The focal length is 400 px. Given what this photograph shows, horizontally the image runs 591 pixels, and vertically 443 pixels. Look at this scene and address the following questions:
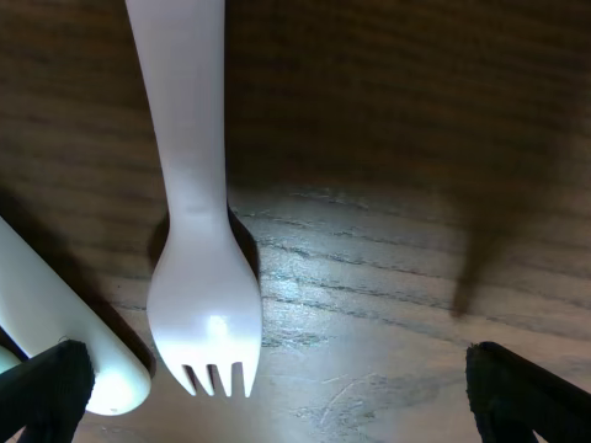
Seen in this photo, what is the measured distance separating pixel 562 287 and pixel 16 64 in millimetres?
133

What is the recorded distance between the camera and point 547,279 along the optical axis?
0.10 meters

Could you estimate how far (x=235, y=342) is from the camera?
9.1 centimetres

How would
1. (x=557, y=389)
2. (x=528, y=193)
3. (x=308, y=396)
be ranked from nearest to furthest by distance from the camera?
(x=557, y=389) < (x=528, y=193) < (x=308, y=396)

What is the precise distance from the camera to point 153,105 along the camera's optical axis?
0.240 ft

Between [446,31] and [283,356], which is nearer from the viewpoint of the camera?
[446,31]

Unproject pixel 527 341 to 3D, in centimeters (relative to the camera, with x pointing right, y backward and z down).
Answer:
(6.4, -11.4, 3.3)

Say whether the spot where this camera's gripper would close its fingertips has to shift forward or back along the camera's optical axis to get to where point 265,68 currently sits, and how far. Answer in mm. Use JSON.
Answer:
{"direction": "back", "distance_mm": 20}

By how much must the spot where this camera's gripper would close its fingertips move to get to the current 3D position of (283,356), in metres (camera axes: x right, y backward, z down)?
(0.003, -0.014, 0.003)

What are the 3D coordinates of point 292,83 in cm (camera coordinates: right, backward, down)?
(-0.1, -7.6, -2.6)

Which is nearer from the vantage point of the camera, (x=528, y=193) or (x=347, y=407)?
(x=528, y=193)

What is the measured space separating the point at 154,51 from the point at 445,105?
5.6cm

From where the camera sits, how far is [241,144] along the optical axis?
0.08 m

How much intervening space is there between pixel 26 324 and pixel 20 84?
0.06m

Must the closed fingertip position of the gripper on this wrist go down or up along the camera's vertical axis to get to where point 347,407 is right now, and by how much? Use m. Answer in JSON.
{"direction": "down", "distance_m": 0.022}

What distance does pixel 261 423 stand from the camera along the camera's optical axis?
0.399 feet

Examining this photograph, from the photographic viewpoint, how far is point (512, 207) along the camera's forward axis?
0.09 m

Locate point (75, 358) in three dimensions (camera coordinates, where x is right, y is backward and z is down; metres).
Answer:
(-0.051, -0.089, 0.032)

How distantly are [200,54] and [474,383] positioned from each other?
92 mm

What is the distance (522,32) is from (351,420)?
0.362ft

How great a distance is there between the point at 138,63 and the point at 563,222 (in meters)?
0.10

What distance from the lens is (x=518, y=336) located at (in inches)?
4.43

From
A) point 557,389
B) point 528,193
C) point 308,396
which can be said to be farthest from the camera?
point 308,396

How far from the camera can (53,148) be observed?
7.8 centimetres

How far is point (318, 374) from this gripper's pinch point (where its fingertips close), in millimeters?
24

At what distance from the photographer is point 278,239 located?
0.09 metres

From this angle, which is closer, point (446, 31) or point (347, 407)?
point (446, 31)
